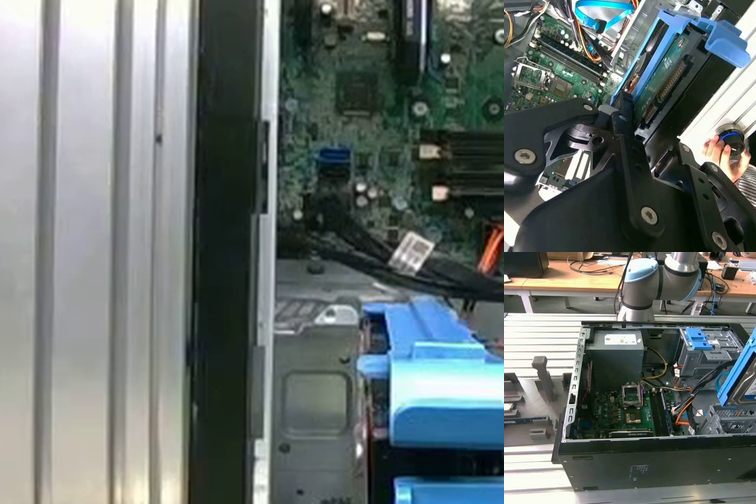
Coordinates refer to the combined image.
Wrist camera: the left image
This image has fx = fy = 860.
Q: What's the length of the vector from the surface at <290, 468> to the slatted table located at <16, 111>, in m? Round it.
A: It comes to 0.24 metres.
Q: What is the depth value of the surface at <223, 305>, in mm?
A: I'd say 290 millimetres.
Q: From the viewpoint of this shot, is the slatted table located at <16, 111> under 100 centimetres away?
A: Yes.
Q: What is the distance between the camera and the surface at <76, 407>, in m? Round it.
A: I'd say 0.48 metres.
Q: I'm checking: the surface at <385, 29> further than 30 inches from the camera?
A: No.
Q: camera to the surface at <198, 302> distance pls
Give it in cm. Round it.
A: 29 centimetres.
